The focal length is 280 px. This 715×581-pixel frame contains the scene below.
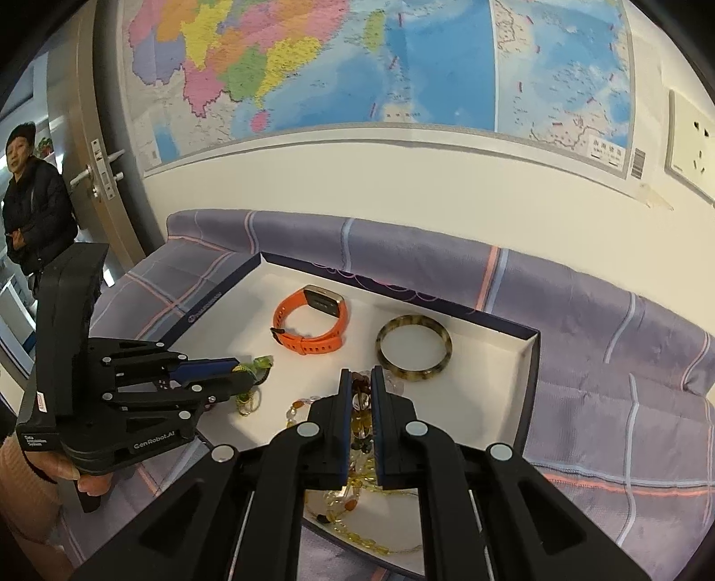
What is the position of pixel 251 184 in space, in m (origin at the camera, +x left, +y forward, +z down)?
(0.158, 0.352, -0.185)

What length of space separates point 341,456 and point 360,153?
278 millimetres

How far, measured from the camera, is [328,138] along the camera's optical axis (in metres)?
0.258

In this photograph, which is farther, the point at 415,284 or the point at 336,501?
the point at 415,284

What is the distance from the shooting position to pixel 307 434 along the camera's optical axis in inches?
2.73

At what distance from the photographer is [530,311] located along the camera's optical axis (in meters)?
0.241

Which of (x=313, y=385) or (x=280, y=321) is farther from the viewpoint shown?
(x=280, y=321)

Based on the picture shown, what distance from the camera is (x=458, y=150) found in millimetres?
209

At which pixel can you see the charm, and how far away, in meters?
(262, 362), 0.213 meters

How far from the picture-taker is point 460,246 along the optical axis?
25.6 centimetres

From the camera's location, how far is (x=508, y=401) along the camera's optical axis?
173 millimetres

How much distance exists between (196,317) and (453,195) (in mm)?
284

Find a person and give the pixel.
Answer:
(31,214)

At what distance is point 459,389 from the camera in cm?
18.7

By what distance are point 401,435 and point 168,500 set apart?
0.065 meters

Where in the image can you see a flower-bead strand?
[361,400]

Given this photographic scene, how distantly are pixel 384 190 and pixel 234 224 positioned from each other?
25.3 centimetres

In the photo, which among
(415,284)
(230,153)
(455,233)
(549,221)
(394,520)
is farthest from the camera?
(230,153)

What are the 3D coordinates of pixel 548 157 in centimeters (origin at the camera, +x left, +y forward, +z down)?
(-16.3, 16.8, -13.1)

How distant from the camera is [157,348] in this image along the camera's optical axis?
0.171 meters
